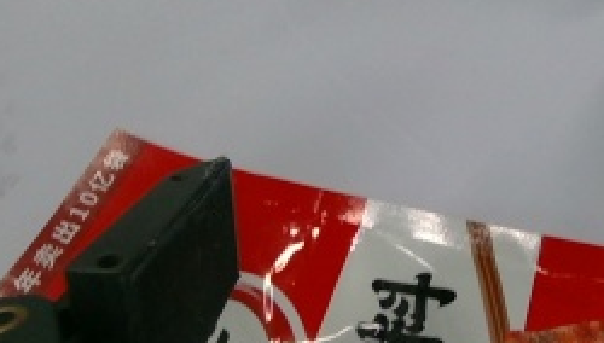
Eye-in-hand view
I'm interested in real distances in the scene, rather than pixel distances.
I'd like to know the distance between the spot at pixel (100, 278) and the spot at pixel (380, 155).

Roughly 138 millimeters.

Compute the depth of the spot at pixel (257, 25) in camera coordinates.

Roughly 255 millimeters.

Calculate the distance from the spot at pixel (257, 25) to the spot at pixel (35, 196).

Roughly 119 millimeters.

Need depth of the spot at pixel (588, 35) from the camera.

Roughly 204 millimeters.

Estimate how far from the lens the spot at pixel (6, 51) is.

Roughly 285 millimeters.

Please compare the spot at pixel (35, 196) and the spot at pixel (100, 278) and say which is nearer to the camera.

The spot at pixel (100, 278).

